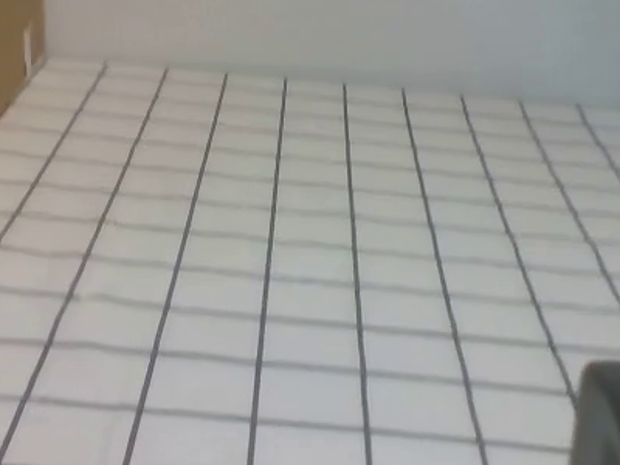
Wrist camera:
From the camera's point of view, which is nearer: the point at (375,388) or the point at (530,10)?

That would be the point at (375,388).

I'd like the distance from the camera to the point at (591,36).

74.5 cm from the camera.

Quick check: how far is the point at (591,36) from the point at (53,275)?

Just about 47.5 cm.

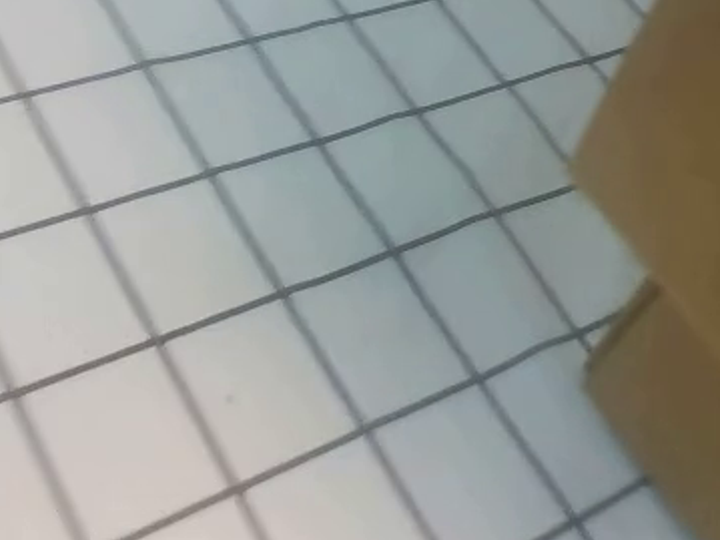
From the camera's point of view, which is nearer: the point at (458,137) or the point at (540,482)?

That would be the point at (540,482).

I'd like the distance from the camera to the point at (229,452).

32.3 cm from the camera.

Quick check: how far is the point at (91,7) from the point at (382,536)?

Just about 20.9 cm.

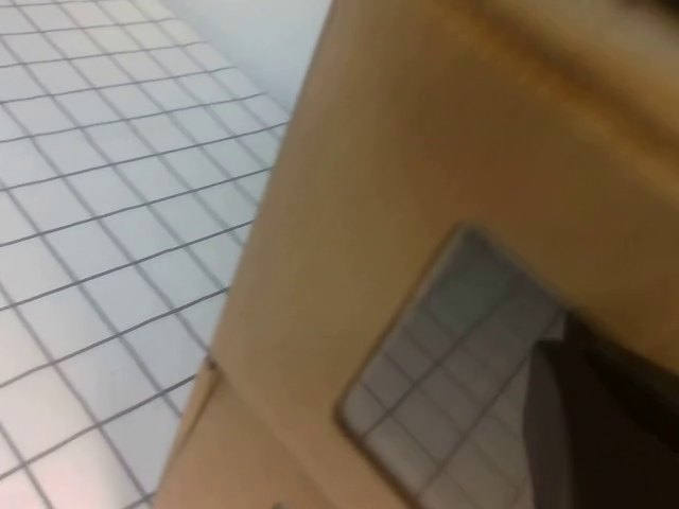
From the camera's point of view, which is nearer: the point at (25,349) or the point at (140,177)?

That would be the point at (25,349).

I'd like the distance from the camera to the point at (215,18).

66.5 cm from the camera.

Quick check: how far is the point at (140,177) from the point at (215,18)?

Just about 24.1 cm.

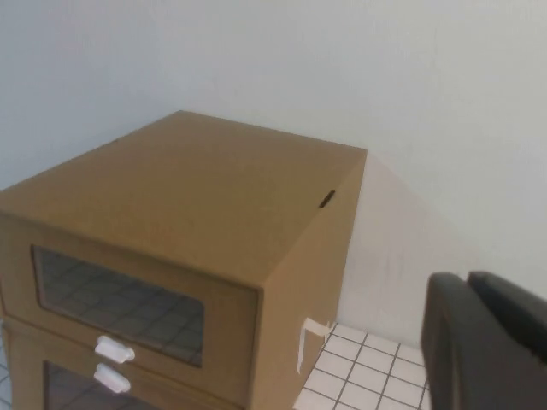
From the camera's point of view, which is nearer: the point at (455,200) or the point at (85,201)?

That would be the point at (85,201).

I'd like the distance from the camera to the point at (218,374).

42.8 cm from the camera.

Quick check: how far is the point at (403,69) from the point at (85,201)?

Just about 39.4 cm.

